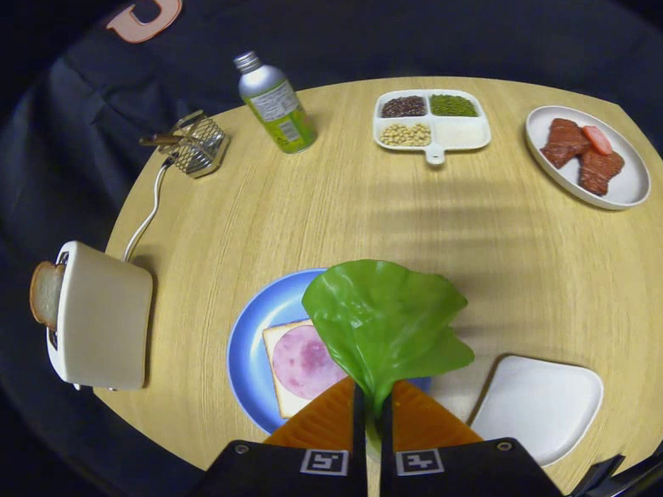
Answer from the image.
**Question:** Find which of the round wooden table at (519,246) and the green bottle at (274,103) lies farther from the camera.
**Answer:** green bottle

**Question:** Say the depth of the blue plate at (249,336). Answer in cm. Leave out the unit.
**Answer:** 28.0

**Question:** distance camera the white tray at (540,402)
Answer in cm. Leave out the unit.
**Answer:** 16.6

